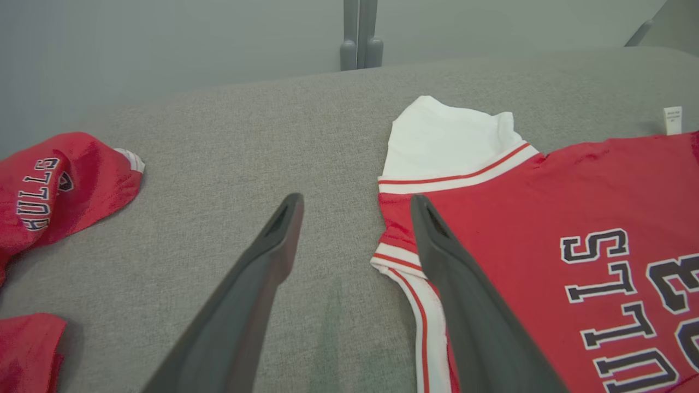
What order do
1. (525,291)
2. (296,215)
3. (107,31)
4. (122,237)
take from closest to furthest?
(296,215)
(525,291)
(122,237)
(107,31)

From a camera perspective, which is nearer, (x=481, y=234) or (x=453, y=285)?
(x=453, y=285)

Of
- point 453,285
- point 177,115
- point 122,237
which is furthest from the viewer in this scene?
point 177,115

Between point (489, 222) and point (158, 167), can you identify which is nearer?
point (489, 222)

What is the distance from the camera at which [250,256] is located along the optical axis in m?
0.076

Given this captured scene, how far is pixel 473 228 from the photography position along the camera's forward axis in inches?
8.76

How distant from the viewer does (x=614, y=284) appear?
0.665 feet

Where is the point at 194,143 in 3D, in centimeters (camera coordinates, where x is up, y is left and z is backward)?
(4.6, 16.1, -27.8)

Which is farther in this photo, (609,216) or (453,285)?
(609,216)

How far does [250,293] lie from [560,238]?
255 millimetres

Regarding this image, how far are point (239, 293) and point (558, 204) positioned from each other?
0.275 meters

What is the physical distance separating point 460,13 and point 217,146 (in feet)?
2.196

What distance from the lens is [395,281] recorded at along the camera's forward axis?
0.202 metres

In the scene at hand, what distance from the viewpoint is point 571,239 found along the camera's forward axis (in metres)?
0.220

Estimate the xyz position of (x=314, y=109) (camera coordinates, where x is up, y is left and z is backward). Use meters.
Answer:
(0.090, 0.039, -0.307)

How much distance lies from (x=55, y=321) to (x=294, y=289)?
6.53 inches

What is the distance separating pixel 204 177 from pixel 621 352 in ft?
1.202

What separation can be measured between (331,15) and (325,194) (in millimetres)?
504

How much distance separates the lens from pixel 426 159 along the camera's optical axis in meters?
0.257

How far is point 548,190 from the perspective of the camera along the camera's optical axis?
242mm

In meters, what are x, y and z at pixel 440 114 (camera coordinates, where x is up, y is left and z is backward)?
(0.079, -0.100, -0.289)

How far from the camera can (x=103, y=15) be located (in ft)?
1.505

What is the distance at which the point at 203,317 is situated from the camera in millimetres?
60
